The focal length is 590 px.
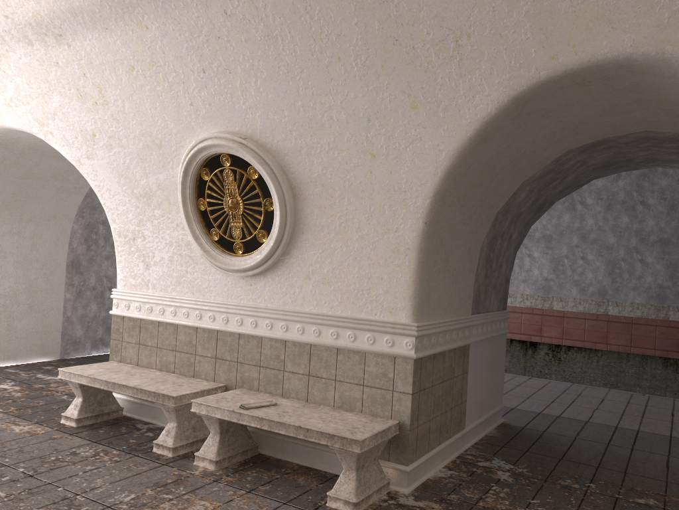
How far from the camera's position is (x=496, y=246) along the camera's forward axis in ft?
19.1

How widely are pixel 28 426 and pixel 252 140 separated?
328 cm

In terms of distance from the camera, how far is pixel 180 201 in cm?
523

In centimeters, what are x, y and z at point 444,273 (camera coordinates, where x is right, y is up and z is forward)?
(84, -15, 472)

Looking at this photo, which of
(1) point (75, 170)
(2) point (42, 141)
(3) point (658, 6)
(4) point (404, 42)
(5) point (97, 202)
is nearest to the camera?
(3) point (658, 6)

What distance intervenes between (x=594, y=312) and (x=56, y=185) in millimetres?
9504

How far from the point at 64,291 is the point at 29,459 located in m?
4.44

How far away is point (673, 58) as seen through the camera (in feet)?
10.2

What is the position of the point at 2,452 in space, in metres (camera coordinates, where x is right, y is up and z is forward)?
(-2.63, -1.54, 4.59)

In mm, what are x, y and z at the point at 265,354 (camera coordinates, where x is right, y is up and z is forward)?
(-626, -840, 4981)

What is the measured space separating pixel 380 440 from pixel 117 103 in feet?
11.9

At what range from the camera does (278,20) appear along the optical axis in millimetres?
3966

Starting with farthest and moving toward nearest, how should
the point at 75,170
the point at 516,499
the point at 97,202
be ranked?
the point at 97,202 → the point at 75,170 → the point at 516,499

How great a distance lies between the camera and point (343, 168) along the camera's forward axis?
4.39 meters

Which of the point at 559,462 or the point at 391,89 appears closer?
the point at 391,89

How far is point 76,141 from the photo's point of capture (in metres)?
5.76

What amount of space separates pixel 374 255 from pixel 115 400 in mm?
3109

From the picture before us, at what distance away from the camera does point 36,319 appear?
8.13 metres

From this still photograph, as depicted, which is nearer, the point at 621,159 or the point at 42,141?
the point at 621,159

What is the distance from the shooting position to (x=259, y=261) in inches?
192

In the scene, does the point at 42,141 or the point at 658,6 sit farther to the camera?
the point at 42,141

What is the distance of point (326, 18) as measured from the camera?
3.81 m

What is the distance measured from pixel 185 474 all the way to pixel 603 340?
30.0ft
